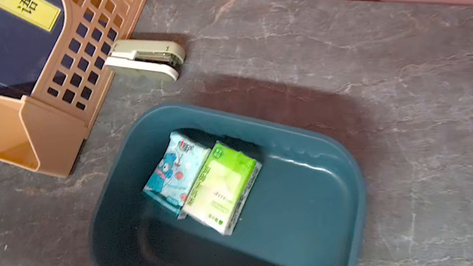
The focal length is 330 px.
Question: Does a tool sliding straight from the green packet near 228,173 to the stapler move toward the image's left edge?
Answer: yes

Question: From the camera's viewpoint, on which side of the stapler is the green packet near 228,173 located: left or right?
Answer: right

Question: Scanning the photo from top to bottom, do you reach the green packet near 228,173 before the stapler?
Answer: no

